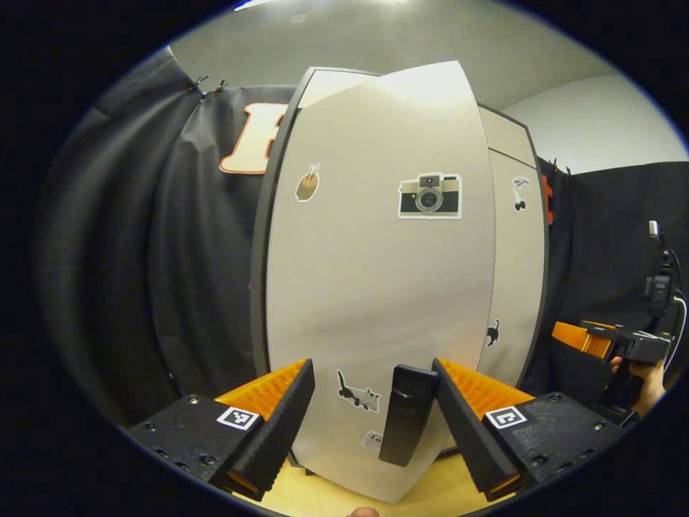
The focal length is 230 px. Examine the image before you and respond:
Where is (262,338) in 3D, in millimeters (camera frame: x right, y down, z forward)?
(-107, 114, 265)

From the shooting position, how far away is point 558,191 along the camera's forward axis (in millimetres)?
716

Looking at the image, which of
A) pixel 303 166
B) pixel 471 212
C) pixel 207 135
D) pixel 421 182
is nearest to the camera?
pixel 471 212

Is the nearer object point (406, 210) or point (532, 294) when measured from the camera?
point (406, 210)

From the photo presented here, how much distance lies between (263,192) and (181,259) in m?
0.431

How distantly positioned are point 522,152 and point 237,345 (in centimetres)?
89.8

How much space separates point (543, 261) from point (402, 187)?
1.265ft

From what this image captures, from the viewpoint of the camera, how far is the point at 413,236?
154 millimetres

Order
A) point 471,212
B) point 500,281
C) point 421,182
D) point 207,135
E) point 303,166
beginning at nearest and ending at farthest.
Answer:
point 471,212, point 421,182, point 303,166, point 500,281, point 207,135

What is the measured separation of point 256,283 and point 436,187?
9.05 inches

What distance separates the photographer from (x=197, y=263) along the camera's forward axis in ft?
1.773

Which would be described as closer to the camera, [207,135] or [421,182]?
[421,182]

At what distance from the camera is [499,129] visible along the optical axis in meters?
0.328

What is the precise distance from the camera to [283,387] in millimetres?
105

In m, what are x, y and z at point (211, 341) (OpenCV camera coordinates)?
(-0.392, 0.264, 0.544)

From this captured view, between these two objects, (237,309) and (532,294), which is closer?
(532,294)

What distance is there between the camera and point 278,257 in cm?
25.5

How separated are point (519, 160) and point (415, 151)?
38.6cm

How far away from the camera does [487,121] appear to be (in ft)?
1.058

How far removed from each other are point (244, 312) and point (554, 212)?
4.265 ft

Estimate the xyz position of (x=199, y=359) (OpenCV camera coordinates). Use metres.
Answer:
(-0.447, 0.333, 0.527)

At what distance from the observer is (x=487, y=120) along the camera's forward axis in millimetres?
322

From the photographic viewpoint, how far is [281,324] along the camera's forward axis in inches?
9.71
